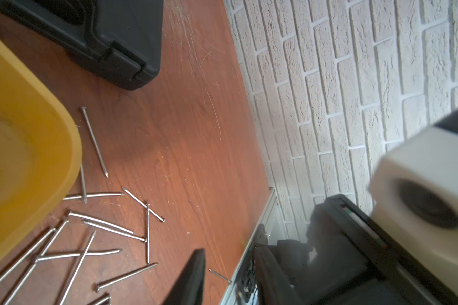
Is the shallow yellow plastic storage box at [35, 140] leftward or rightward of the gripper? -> left
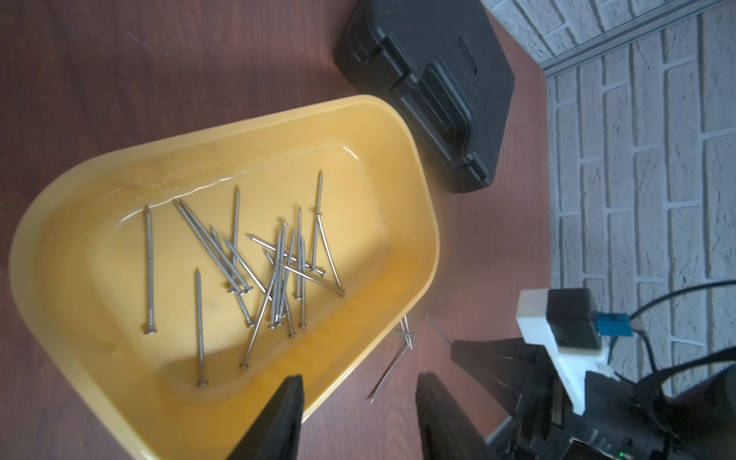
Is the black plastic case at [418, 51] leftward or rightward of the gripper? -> right
